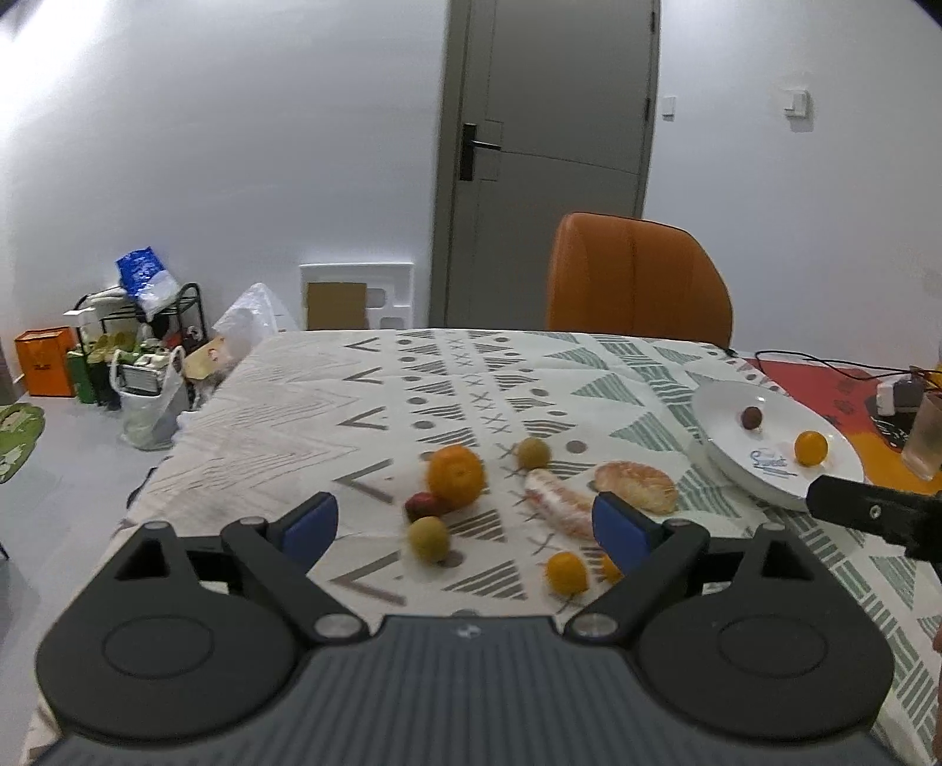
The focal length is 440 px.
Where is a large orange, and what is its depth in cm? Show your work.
Location: (456, 472)
Opposite edges: (431, 456), (479, 494)
Span in pixels = √((479 − 431)² + (494 − 456)²) = 61 px
Physical span ≈ 4.1 cm
Distance from the camera = focal length × physical span ÷ span in pixels = 440 × 4.1 ÷ 61 = 29.6 cm
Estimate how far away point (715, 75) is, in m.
1.043
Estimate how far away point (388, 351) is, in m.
0.512
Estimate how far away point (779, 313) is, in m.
1.000
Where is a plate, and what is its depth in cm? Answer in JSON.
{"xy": [757, 458], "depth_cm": 36.3}
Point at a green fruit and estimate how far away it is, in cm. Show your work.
Location: (430, 541)
Opposite edges: (411, 546), (449, 534)
Span in pixels = √((449 − 411)² + (546 − 534)²) = 40 px
Physical span ≈ 2.4 cm
Distance from the camera = focal length × physical span ÷ span in pixels = 440 × 2.4 ÷ 40 = 26.4 cm
